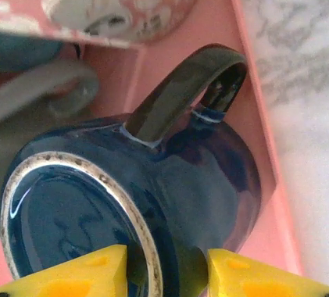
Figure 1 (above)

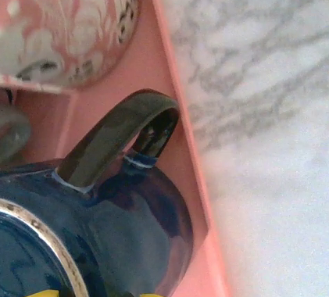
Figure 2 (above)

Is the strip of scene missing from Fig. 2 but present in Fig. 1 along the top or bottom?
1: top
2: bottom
2
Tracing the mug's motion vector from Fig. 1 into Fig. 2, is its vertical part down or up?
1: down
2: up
1
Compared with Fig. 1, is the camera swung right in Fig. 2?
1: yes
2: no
1
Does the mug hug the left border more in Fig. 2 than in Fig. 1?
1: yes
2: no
1
